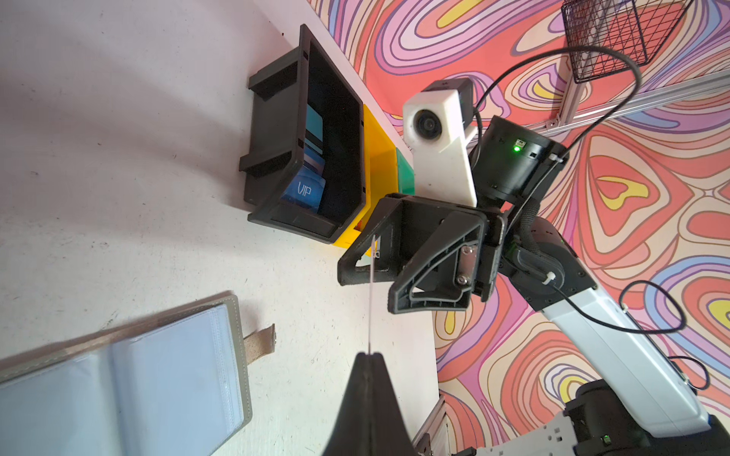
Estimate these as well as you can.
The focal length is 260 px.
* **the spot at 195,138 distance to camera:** 22 cm
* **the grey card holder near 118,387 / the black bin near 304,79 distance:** 25 cm
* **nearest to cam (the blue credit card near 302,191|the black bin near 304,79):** the black bin
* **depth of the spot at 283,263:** 28 cm
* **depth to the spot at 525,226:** 25 cm
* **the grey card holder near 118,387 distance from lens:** 15 cm
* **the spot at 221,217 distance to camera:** 23 cm
